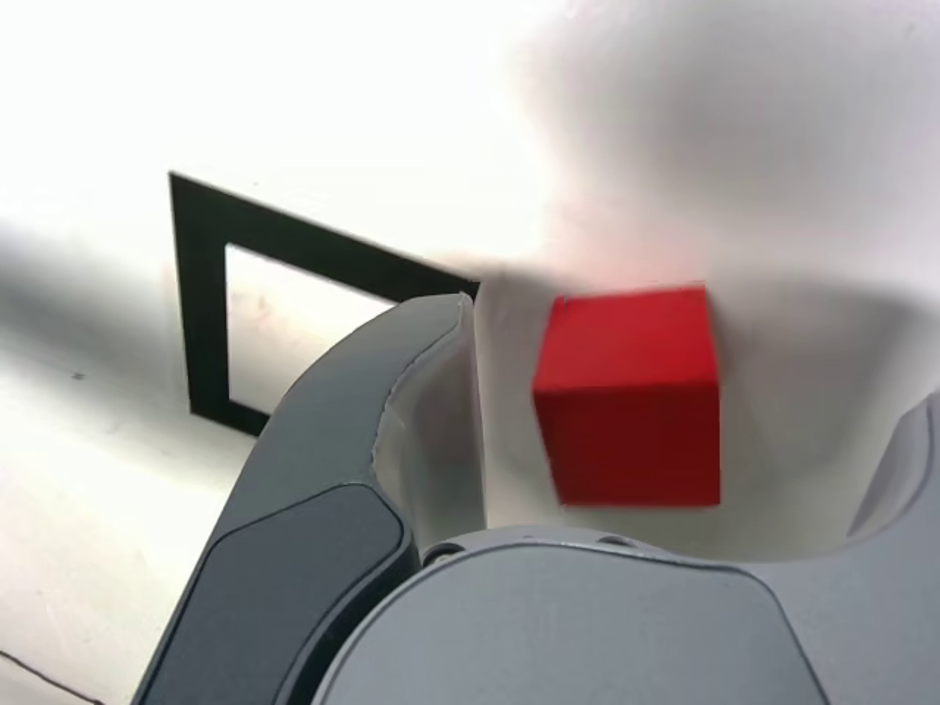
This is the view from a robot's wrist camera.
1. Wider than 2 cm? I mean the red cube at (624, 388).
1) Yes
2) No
1
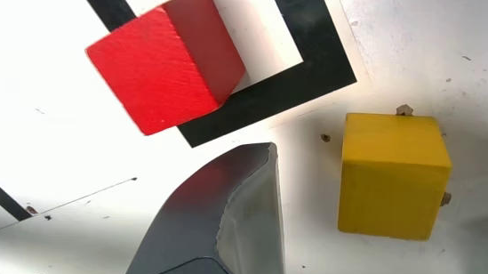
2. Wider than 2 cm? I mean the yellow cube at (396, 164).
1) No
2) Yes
2
